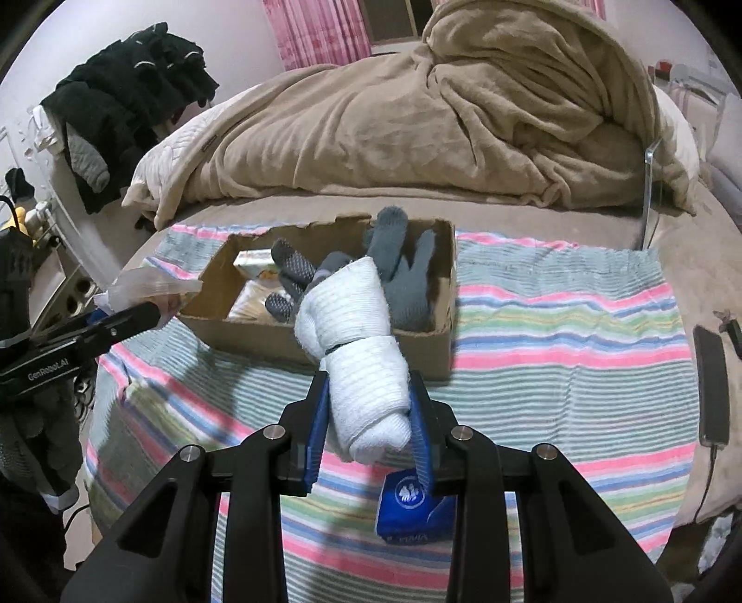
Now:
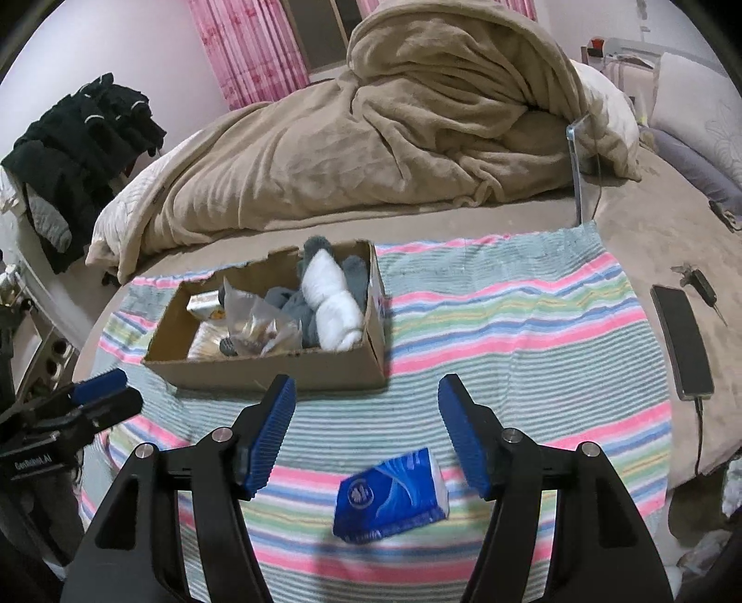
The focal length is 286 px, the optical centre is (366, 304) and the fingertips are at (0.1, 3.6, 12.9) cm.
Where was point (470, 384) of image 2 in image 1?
[533, 393]
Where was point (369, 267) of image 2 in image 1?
[449, 249]
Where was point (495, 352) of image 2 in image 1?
[560, 363]
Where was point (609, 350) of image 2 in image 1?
[655, 382]
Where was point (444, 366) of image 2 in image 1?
[511, 369]
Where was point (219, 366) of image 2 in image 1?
[264, 330]
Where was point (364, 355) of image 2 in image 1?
[432, 342]
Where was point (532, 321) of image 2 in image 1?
[594, 338]
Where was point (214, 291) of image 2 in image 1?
[266, 248]
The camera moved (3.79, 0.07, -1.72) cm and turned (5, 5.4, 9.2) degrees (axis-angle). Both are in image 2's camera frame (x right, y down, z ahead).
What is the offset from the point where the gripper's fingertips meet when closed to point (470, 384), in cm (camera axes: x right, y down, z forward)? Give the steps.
Same point in image 1: (533, 393)
Lens distortion: too large to triangulate
Depth by eye ≈ 20.6 cm
Right of the camera ≈ 8.0 cm
Down from the camera ≈ 6.3 cm
Offset = (right, down, depth) - fingertips = (8.0, 6.3, 20.6) - (0.1, 3.6, 12.9) = (7.9, 2.7, 7.7) cm
Between the fingers? no
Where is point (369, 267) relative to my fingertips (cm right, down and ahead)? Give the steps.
Same point in image 1: (449, 249)
Lens distortion: small
Without the rotation = (449, 249) rotated by (-5, -5.4, -9.2) degrees = (412, 265)
Shift in x = 412 - 369 = 43 px
Pixels from centre = 412 - 366 = 46 px
Depth = (focal length · move right - pixels from centre · move ahead) / shift = (286 · 3.79 - 46 · (-1.72)) / 43 = (1083.94 - (-79.12)) / 43 = 1163.06 / 43 = 27.0 cm
Right of the camera = (x - centre x) · depth / focal length = (369 - 366) · 27.0 / 286 = 0.3 cm
Down from the camera = (y - centre y) · depth / focal length = (267 - 304) · 27.0 / 286 = -3.5 cm
Offset = (right, down, depth) - fingertips = (0.3, -3.5, 27.0) - (0.1, 3.6, 12.9) = (0.2, -7.1, 14.1) cm
Between the fingers? no
